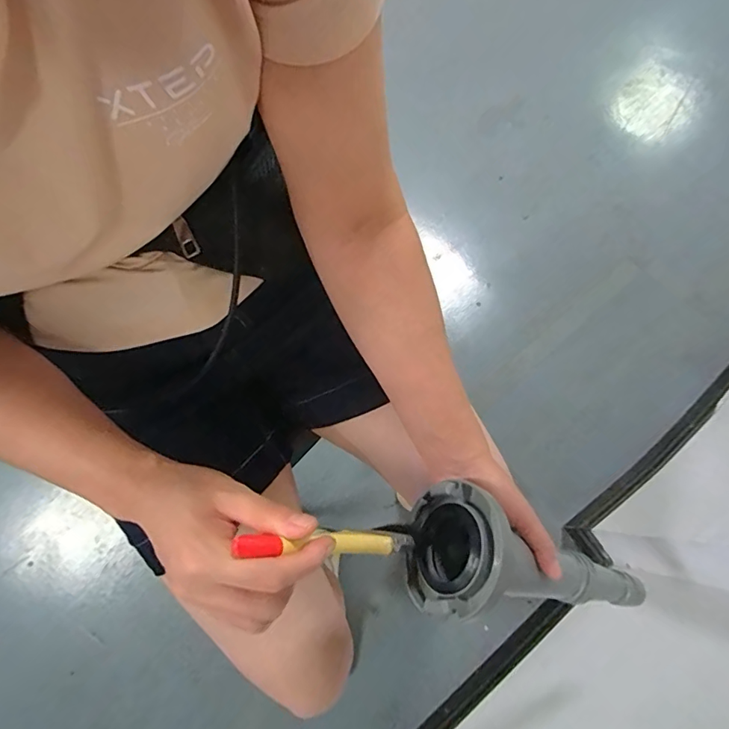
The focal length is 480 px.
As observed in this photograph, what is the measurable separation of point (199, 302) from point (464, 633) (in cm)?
82.0

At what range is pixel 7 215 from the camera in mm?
225

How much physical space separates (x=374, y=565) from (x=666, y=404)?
72.9 cm

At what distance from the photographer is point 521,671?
0.78 m

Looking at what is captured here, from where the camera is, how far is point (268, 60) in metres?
0.23

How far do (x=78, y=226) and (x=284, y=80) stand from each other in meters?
0.13

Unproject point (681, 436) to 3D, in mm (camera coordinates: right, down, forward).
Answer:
(658, 150, 998)

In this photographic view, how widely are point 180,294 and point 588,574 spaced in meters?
0.44

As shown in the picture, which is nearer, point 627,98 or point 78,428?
point 78,428

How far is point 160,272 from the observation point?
0.36m

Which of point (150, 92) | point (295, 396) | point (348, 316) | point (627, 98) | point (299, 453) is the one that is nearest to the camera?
point (150, 92)

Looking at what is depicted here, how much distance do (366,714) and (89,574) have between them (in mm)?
594

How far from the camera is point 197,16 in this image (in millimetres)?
189

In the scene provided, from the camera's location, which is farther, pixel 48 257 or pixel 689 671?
pixel 689 671

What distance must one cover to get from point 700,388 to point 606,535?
0.47 meters

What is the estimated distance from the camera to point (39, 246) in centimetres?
24.5

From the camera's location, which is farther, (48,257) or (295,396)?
(295,396)

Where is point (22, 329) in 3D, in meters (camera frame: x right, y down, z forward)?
(-0.283, -0.029, 0.397)

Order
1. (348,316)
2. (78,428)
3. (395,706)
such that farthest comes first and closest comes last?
(395,706), (348,316), (78,428)

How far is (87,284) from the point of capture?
1.126ft

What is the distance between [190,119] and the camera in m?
0.23

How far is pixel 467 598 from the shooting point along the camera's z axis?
357 millimetres

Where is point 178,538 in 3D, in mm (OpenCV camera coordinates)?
(-108, 101, 279)
